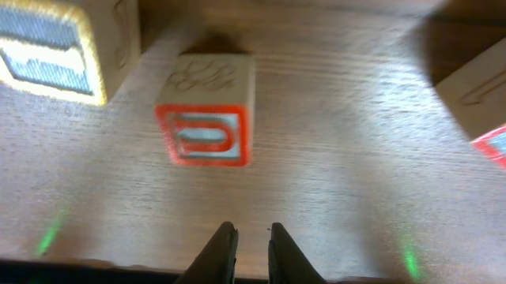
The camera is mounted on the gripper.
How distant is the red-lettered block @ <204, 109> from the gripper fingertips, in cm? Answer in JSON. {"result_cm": 4.9}
